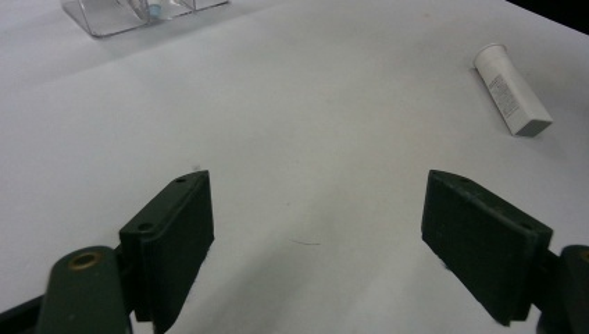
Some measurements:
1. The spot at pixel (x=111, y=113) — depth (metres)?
0.181 metres
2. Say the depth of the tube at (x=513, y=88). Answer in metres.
0.232 metres
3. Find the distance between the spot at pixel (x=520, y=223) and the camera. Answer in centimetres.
6.6 centimetres
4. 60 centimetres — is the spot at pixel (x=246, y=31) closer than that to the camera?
Yes
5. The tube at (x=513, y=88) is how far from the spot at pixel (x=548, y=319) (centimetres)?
22.6 centimetres
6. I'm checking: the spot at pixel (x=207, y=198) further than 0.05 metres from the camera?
Yes
